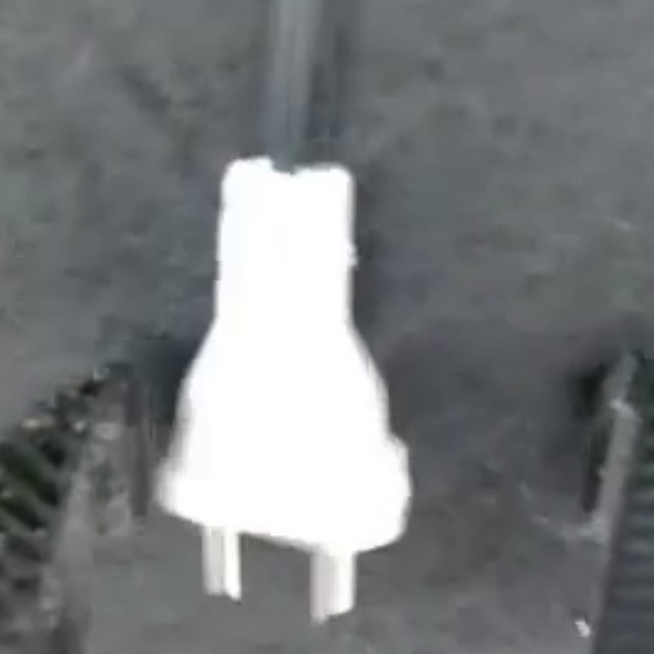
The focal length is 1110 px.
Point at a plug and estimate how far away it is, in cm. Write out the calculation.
Location: (286, 456)
Edges: (193, 365), (388, 407)
Span in the image = sqrt((388 - 193)^2 + (407 - 365)^2) = 199 px
True span: about 2.2 cm
Depth = focal length * true span / span in the image = 1110 * 2.2 / 199 = 12.3 cm
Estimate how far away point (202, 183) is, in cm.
12.1
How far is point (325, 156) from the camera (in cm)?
11.7
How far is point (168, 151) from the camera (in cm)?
11.9
